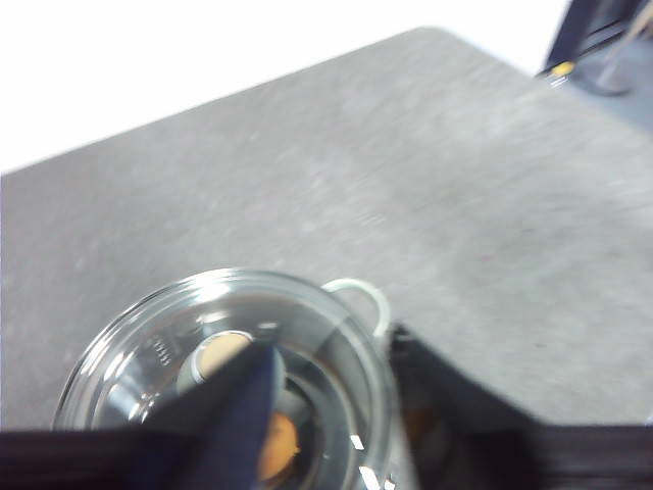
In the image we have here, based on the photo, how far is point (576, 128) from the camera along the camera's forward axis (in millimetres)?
810

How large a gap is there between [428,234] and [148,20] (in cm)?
48.1

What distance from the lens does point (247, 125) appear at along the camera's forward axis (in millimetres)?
757

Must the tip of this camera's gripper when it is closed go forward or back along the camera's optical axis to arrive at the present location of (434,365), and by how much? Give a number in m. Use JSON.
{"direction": "back", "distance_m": 0.031}

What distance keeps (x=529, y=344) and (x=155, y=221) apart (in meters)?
0.49

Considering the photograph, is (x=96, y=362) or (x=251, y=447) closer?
(x=251, y=447)

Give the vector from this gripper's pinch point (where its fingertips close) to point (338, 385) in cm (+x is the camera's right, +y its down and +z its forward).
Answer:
(0.4, 9.8, 28.2)

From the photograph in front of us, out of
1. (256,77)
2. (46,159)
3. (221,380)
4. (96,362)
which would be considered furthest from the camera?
(256,77)

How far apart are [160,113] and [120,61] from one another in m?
0.11

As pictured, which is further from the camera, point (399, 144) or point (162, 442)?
point (399, 144)

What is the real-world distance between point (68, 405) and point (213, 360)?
12.8cm

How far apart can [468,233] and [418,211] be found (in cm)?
7.5

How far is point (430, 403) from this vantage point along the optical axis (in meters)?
0.09

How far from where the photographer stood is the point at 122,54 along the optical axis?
2.123 ft

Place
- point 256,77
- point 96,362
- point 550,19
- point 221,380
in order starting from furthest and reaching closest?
point 550,19, point 256,77, point 96,362, point 221,380

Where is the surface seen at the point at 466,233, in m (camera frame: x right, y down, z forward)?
(0.182, -0.017, 0.638)

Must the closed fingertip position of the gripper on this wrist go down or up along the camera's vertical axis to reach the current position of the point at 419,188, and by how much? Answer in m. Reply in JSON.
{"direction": "up", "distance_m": 0.112}

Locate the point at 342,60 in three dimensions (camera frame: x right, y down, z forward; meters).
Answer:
(0.016, -0.359, 0.902)

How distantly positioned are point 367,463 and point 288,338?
13.2cm

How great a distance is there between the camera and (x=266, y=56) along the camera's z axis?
80.3cm

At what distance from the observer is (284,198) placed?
2.157 feet

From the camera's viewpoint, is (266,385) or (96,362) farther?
(96,362)

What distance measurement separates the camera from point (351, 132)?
2.502ft

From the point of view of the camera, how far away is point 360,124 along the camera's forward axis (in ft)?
2.55

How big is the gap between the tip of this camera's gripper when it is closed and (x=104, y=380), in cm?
29.3

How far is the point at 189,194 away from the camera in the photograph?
0.65m

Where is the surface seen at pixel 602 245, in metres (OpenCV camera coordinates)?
(0.367, 0.000, 0.637)
